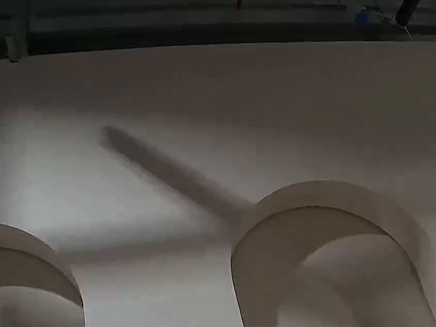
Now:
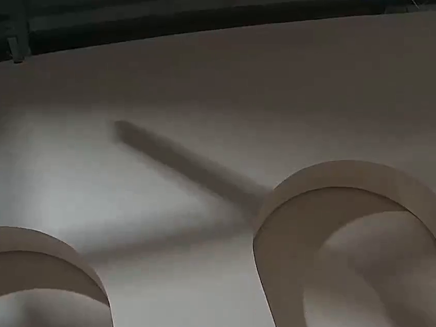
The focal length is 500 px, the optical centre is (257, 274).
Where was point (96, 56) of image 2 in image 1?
[91, 61]
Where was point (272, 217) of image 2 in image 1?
[253, 232]
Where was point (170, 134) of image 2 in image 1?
[158, 143]
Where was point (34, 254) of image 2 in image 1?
[14, 251]
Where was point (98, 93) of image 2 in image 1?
[90, 97]
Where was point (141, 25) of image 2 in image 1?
[138, 35]
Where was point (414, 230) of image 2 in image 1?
[392, 254]
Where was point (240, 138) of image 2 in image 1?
[227, 152]
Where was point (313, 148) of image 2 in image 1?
[298, 166]
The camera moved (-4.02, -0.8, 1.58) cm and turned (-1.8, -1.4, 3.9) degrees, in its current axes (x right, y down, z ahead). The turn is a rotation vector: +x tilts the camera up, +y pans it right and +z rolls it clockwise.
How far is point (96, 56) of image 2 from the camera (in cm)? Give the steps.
In image 1: (91, 61)
Lens distortion: too large to triangulate
Depth by eye ≈ 201.4 cm
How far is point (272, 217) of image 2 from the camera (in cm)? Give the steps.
In image 1: (253, 232)
Lens distortion: small
Without the rotation = (253, 232) rotated by (1.8, 1.4, -3.9) degrees = (262, 216)
Shift in x = 262 - 272 = -10 px
Pixels from centre = 262 - 257 = 5 px
Depth = (focal length * move right - pixels from centre * move ahead) / shift = (500 * (-4.02) - 5 * 1.58) / (-10) = (-2010 - 7.9) / (-10) = -2017.9 / (-10) = 201.8 cm
